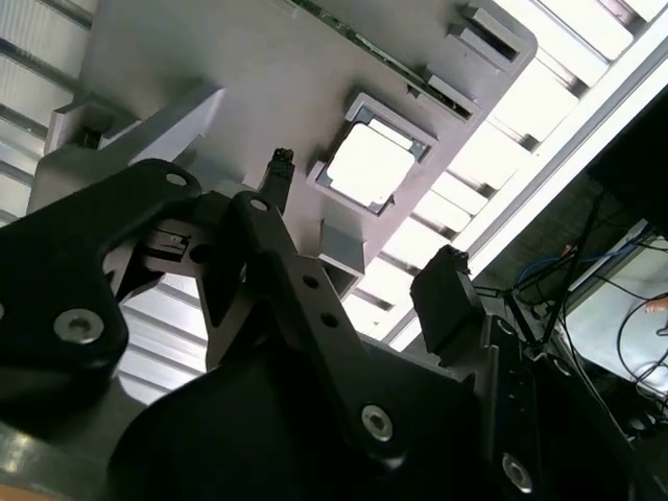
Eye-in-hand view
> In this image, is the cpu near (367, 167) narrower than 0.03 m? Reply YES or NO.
NO
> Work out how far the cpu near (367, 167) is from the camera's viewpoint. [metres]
around 0.251 m
